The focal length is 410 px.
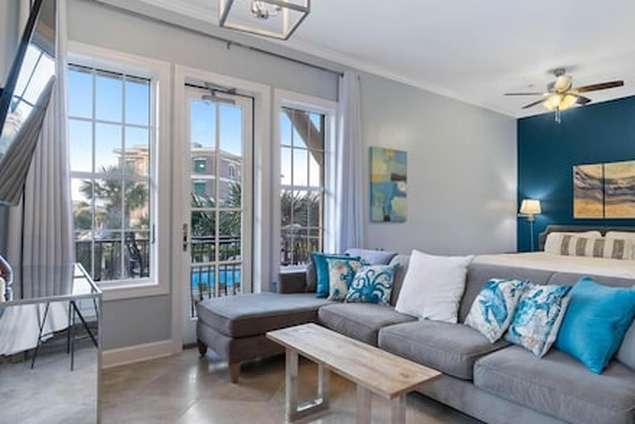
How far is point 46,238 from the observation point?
9.43 ft

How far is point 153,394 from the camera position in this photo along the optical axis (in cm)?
265

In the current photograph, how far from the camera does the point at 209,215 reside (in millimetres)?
3814

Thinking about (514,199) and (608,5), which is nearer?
(608,5)

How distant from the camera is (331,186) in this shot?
4.49 meters

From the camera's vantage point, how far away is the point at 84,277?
204cm

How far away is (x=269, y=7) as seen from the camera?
2489mm

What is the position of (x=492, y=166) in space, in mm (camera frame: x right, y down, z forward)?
(2712, -697, 6029)

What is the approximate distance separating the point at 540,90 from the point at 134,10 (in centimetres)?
476

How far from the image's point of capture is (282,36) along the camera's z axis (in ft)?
6.96

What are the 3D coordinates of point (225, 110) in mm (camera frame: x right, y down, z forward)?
(-829, -939, 3903)

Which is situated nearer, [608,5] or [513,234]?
[608,5]

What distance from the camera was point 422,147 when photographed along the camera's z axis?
5158 millimetres

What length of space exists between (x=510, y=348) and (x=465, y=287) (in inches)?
26.3

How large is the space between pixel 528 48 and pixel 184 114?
11.2 ft

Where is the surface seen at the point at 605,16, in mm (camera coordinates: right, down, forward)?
(2490, -1687, 3312)

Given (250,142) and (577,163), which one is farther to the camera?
(577,163)

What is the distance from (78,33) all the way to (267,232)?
209 cm

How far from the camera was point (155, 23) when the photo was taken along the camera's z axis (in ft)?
11.4

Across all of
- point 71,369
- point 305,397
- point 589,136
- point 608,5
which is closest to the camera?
point 71,369

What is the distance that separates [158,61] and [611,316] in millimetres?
3558

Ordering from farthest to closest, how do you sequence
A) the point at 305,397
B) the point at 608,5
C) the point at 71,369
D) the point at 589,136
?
the point at 589,136
the point at 608,5
the point at 305,397
the point at 71,369

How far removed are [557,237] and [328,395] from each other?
14.8 ft
